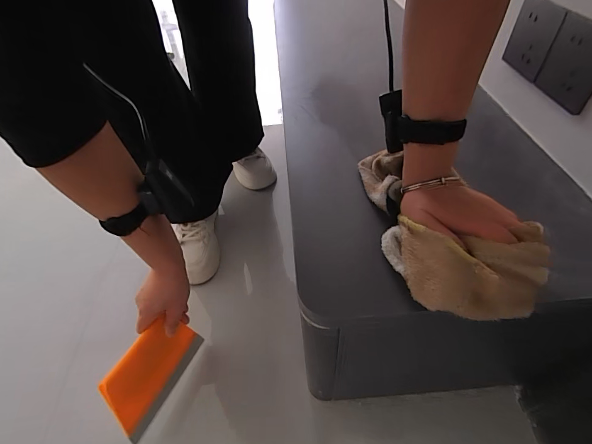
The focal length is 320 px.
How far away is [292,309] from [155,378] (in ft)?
0.801

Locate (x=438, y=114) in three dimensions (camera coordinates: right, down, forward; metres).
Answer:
(0.135, -0.101, 0.312)

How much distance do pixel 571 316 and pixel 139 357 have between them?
59.0 centimetres

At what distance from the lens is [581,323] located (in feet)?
1.401

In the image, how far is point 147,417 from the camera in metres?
0.469

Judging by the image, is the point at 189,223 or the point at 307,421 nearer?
the point at 307,421

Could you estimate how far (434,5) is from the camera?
0.902ft

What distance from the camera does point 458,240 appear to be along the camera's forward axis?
0.298 metres

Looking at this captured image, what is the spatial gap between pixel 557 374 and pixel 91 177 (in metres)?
0.652

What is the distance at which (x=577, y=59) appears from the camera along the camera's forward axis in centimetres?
38.2

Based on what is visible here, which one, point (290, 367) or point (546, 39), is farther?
point (290, 367)

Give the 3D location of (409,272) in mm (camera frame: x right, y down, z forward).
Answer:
(105, 47, 303)

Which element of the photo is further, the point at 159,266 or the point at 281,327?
the point at 281,327

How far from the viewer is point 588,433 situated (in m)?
0.414

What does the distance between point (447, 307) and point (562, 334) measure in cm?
31.1

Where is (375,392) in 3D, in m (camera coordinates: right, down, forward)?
(0.121, 0.264, 0.497)

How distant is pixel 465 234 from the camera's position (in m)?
0.300

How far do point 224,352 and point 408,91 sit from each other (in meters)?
0.530

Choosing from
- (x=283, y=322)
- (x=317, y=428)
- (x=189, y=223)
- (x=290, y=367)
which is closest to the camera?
(x=317, y=428)

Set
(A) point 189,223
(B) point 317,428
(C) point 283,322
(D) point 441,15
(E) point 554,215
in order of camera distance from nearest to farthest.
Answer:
(D) point 441,15, (E) point 554,215, (B) point 317,428, (C) point 283,322, (A) point 189,223

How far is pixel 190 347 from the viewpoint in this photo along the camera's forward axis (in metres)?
0.543

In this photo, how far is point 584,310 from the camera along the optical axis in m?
0.419

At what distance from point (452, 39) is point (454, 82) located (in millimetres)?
35
